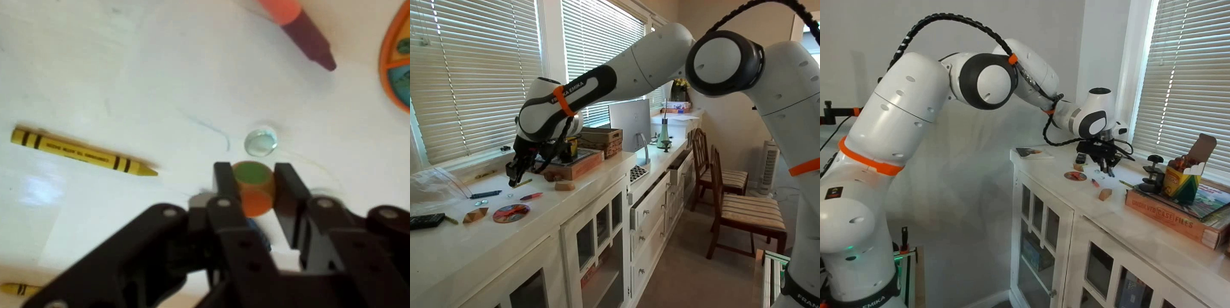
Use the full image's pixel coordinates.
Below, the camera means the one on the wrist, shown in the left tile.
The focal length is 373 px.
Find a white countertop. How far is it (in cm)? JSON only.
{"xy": [78, 76], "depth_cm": 18.2}
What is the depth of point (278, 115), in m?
0.20
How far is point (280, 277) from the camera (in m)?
0.09
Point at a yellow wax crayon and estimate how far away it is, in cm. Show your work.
Pixel: (81, 152)
Edges: (12, 134), (158, 173)
Size in the image = √((158 - 12)² + (173 - 134)²) = 151 px
True size ≈ 8.5 cm
Distance from the camera = focal length × true size / size in the image = 373 × 8.5 / 151 = 21.0 cm
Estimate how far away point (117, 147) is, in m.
0.22
